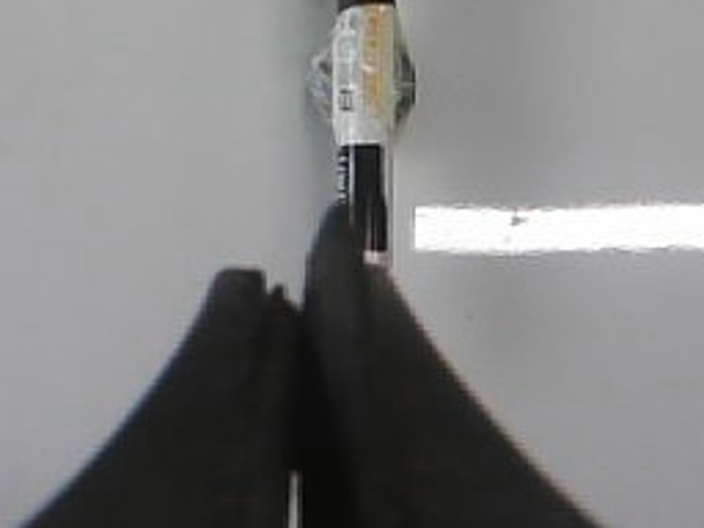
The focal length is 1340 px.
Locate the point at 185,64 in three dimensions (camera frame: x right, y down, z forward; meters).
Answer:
(-0.048, -0.057, 0.382)

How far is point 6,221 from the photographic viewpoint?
1.240 ft

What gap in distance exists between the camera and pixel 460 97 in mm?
383

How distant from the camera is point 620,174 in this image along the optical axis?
0.383m

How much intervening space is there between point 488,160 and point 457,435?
0.971 ft

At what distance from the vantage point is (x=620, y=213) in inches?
15.07

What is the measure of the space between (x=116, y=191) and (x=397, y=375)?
290mm

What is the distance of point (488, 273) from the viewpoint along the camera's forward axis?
381 millimetres

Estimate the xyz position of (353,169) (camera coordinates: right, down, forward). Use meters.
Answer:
(0.000, -0.025, 0.356)

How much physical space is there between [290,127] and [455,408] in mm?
291

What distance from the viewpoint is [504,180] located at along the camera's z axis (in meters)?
0.382

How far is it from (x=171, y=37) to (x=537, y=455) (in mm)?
154

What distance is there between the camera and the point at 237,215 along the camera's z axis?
380 mm

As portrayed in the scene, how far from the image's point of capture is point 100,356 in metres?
0.376

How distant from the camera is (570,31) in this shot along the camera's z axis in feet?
1.265

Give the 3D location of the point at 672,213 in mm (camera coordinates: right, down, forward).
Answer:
(89, -15, 383)

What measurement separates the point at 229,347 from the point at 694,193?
0.299m
